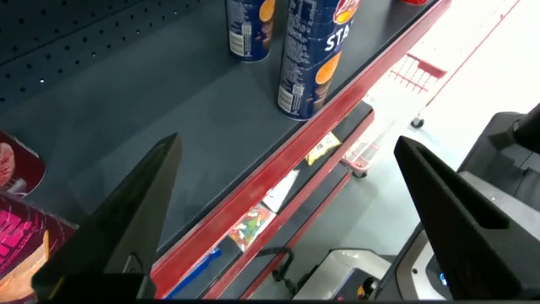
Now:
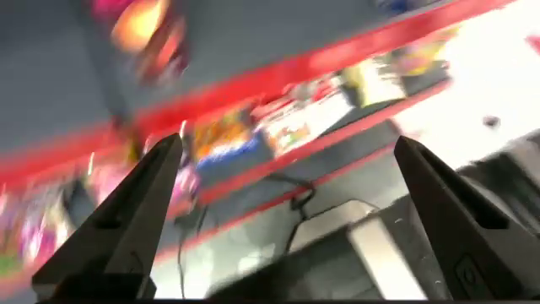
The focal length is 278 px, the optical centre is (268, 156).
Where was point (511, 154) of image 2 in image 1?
hidden
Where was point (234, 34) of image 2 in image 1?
hidden
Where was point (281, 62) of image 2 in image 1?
[214, 213]
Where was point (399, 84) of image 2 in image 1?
[331, 134]
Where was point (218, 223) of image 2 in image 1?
out of view
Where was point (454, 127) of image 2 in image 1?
[390, 139]
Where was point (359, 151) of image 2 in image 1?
[320, 196]
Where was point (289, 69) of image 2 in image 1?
[225, 214]
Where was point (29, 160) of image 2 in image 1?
out of view
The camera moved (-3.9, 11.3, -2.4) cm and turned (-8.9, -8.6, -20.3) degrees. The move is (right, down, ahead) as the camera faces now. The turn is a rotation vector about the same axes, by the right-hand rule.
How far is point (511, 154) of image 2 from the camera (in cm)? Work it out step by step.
In image 1: hidden, so can't triangulate
Depth ≈ 44.4 cm
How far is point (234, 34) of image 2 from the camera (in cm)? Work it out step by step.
In image 1: hidden, so can't triangulate
Depth ≈ 35.0 cm
